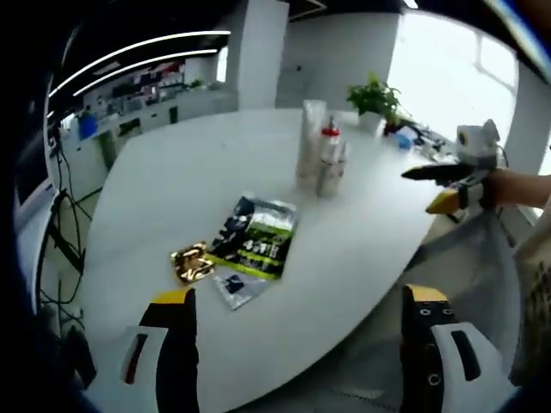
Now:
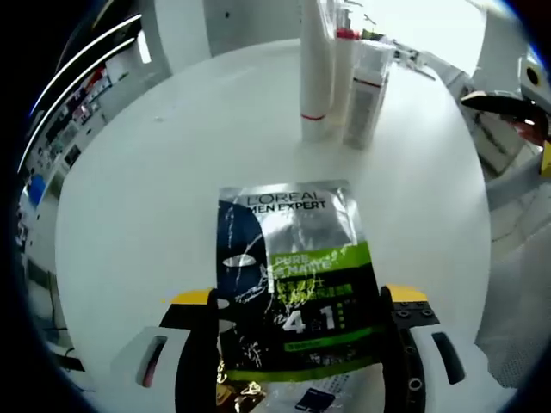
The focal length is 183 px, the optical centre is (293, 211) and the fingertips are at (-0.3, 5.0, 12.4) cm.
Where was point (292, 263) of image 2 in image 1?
[259, 226]
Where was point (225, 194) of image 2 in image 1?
[245, 195]
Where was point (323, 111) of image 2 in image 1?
[306, 172]
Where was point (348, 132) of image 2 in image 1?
[316, 187]
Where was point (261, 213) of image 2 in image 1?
[256, 206]
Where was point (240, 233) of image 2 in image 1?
[245, 210]
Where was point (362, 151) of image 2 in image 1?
[321, 198]
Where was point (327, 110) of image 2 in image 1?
[308, 172]
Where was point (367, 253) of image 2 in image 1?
[293, 235]
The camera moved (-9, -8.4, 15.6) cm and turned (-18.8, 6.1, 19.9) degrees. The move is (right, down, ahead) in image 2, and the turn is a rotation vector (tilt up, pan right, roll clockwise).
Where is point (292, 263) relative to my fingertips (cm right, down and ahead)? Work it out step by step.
In image 1: (259, 226)
Lens distortion: small
With the camera's turn undone = (259, 226) rotated by (18.8, -6.1, -19.9) degrees = (235, 181)
Shift in y = 181 − 263 = -82 px
Pixels from centre = 181 − 211 = -30 px
Depth = (focal length × move down − pixels from centre × move ahead) ÷ shift = (183 × (-8.4) − (-30) × 15.6) ÷ (-82) = (-1537.2 − (-468)) ÷ (-82) = -1069.2 ÷ (-82) = 13.0 cm
Right of the camera = (x − centre x) × depth ÷ focal length = (292 − 293) × 13.0 ÷ 183 = -0.1 cm
Down from the camera = (y − centre y) × depth ÷ focal length = (263 − 211) × 13.0 ÷ 183 = 3.7 cm
From the fingertips = (right, down, depth) − fingertips = (-0.1, 3.7, 13.0) − (-0.3, 5.0, 12.4) = (0.2, -1.3, 0.6) cm
Between the fingers? maybe
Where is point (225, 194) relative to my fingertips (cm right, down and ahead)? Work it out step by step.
In image 1: (245, 195)
Lens distortion: small
With the camera's turn undone = (245, 195) rotated by (18.8, -6.1, -19.9) degrees = (205, 154)
Shift in y = 154 − 194 = -40 px
Pixels from centre = 154 − 211 = -57 px
Depth = (focal length × move down − pixels from centre × move ahead) ÷ shift = (183 × (-8.4) − (-57) × 15.6) ÷ (-40) = (-1537.2 − (-889.2)) ÷ (-40) = -648 ÷ (-40) = 16.2 cm
Right of the camera ≈ -6.4 cm
Down from the camera ≈ -1.6 cm
From the fingertips = (right, down, depth) − fingertips = (-6.4, -1.6, 16.2) − (-0.3, 5.0, 12.4) = (-6.1, -6.6, 3.8) cm
Between the fingers? no
